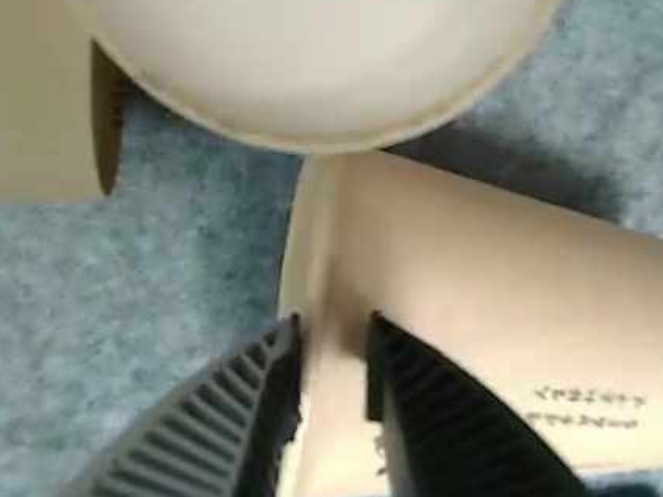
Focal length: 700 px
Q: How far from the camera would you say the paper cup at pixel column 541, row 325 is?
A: 145 millimetres.
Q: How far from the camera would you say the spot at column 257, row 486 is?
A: 97 millimetres.
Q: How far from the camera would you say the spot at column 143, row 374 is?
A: 192 millimetres.
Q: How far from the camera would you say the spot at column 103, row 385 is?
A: 193 millimetres.
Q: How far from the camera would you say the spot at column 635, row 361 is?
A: 151 millimetres.
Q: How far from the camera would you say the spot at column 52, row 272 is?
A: 179 millimetres.
